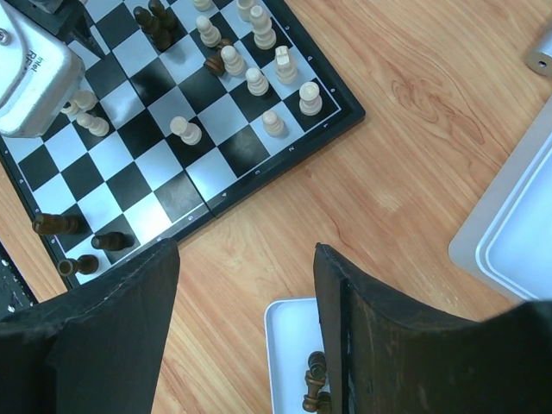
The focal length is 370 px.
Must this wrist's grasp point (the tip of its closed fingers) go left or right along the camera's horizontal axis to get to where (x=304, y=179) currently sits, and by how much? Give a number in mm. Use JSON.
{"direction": "right", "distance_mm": 35}

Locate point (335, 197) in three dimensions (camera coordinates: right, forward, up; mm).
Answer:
(47, 297, 8)

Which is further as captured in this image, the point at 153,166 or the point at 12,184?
the point at 12,184

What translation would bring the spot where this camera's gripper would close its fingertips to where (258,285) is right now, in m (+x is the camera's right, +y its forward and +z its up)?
(-0.002, 0.152, -0.046)

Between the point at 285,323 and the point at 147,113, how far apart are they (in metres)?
0.207

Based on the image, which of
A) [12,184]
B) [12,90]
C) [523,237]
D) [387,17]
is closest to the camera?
[12,90]

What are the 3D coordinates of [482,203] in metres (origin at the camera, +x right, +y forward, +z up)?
(0.148, 0.271, 0.002)

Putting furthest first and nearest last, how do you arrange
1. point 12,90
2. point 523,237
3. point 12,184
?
point 12,184 → point 523,237 → point 12,90

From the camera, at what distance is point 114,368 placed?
81mm

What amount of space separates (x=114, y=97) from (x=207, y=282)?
176 mm

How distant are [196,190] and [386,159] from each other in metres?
0.153

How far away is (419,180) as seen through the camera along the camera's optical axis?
290 mm

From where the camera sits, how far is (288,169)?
29.3 cm

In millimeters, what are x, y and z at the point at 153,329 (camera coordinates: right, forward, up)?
(-37, 110, -37)

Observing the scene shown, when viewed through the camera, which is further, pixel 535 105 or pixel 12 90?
pixel 535 105

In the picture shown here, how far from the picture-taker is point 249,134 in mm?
292

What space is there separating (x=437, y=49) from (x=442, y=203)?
0.122 metres

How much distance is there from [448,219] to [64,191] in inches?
12.40

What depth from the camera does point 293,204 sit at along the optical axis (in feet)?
0.988

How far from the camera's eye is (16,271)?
332 millimetres

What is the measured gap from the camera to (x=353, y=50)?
303 mm

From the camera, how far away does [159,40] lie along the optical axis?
296 millimetres

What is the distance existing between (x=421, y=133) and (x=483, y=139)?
0.148 ft

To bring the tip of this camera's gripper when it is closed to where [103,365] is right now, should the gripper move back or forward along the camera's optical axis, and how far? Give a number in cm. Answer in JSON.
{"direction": "back", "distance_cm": 7.3}

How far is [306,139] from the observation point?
0.287 metres

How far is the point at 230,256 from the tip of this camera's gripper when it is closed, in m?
0.160
